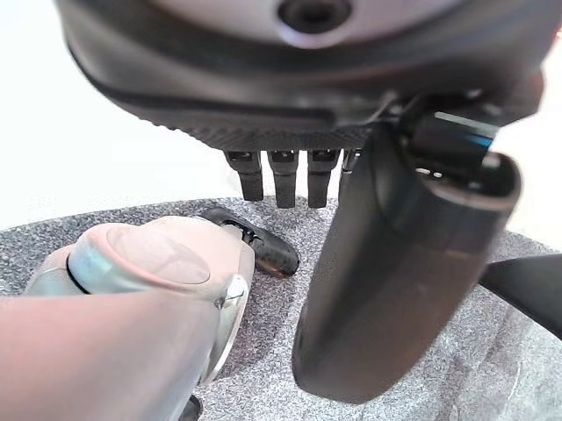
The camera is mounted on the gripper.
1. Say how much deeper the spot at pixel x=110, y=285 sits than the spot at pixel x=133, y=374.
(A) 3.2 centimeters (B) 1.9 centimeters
(A) 3.2 centimeters
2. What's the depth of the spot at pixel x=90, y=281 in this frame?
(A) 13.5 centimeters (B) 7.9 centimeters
(A) 13.5 centimeters
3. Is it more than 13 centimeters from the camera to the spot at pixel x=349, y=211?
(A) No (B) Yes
(A) No
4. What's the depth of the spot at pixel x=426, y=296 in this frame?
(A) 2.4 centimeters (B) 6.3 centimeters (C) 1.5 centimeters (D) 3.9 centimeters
(B) 6.3 centimeters
